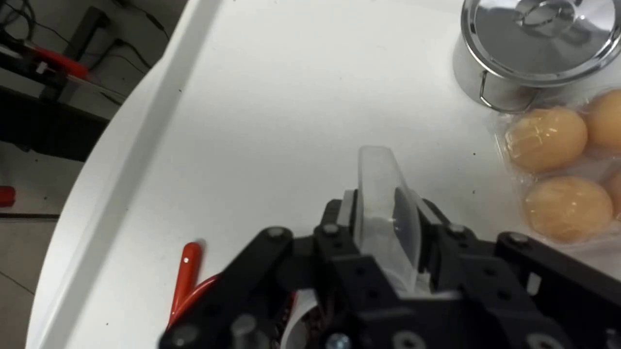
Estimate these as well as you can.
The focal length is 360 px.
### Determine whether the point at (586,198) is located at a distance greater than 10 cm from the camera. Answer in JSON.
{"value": true}

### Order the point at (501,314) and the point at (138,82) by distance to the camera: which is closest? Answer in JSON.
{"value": "point at (501,314)"}

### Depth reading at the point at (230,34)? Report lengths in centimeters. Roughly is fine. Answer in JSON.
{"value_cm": 38}

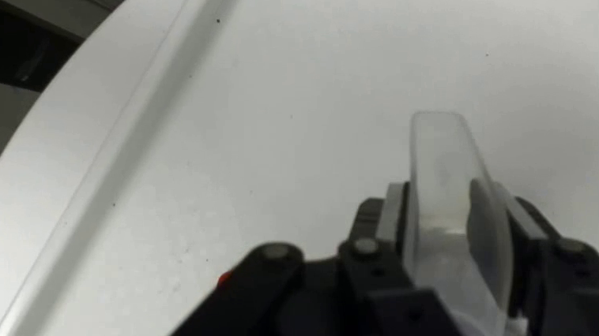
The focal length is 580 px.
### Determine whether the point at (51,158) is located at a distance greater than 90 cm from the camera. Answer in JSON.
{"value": false}

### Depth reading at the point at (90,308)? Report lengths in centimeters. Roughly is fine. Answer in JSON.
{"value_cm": 40}

